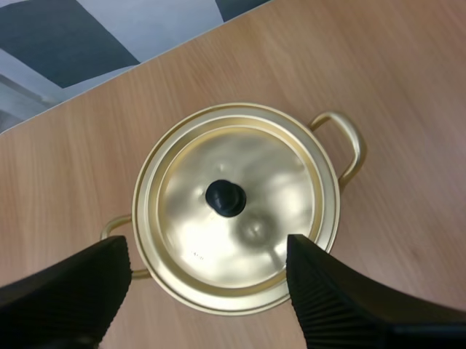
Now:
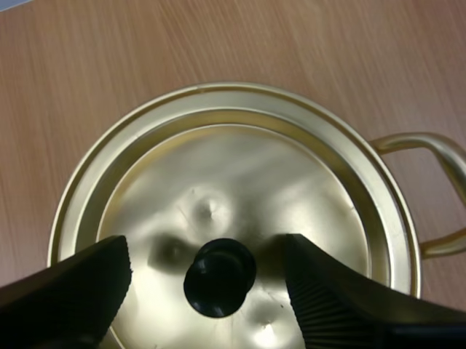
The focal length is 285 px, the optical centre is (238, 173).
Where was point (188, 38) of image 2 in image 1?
[209, 85]
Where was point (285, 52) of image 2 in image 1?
[270, 84]
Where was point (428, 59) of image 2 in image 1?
[361, 75]
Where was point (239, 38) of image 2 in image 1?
[240, 80]
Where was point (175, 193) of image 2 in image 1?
[204, 159]
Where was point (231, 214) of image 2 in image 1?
[236, 167]
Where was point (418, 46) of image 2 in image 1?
[354, 69]
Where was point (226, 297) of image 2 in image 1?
[230, 191]
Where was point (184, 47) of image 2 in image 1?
[207, 90]
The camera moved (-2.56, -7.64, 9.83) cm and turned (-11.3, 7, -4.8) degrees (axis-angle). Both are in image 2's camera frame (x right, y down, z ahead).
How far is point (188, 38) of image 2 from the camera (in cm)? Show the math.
Match in image 1: (209, 85)
Lens distortion: small
Corrected for the turn = (209, 85) rotated by (11.3, -7, 4.8) degrees = (180, 12)
Disparity in y = 12 - 38 = -26 px
Pixels from centre = 12 - 173 = -161 px
Depth = (focal length · move down - pixels from centre · move ahead) / disparity = (285 · (-7.64) - (-161) · 9.83) / (-26) = (-2177.4 - (-1582.63)) / (-26) = -594.77 / (-26) = 22.9 cm
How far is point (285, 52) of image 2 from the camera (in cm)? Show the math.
Match in image 1: (270, 84)
Lens distortion: small
Corrected for the turn = (270, 84) rotated by (11.3, -7, 4.8) degrees = (247, 20)
Disparity in x = 247 - 285 = -38 px
Pixels from centre = 247 - 238 = 9 px
Depth = (focal length · move right - pixels from centre · move ahead) / disparity = (285 · (-2.56) - 9 · 9.83) / (-38) = (-729.6 - 88.47) / (-38) = -818.07 / (-38) = 21.5 cm
